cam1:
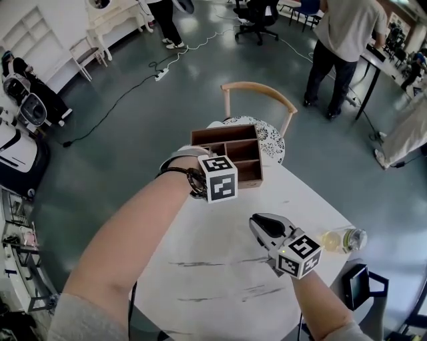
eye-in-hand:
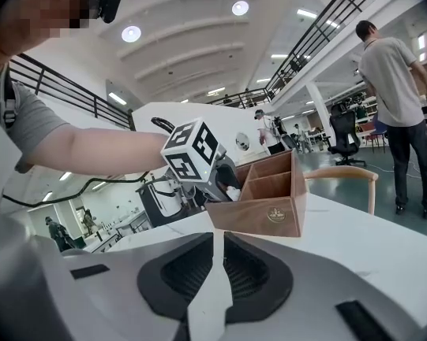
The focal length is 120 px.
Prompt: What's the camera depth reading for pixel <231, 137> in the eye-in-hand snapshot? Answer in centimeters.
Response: 342

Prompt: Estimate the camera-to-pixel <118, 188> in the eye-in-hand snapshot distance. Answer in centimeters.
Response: 577

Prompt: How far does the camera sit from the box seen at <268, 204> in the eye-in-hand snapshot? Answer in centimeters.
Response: 16

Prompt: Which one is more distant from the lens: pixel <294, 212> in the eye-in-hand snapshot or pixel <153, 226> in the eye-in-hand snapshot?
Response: pixel <153, 226> in the eye-in-hand snapshot

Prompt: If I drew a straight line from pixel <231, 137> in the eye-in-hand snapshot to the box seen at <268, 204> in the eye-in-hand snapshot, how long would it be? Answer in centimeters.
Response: 345

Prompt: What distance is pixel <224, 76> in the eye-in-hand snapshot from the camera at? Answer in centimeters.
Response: 610

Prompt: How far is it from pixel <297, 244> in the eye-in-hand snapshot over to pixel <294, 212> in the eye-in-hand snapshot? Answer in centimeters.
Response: 5

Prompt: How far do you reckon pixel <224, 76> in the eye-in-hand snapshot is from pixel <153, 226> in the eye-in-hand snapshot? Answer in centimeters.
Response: 806

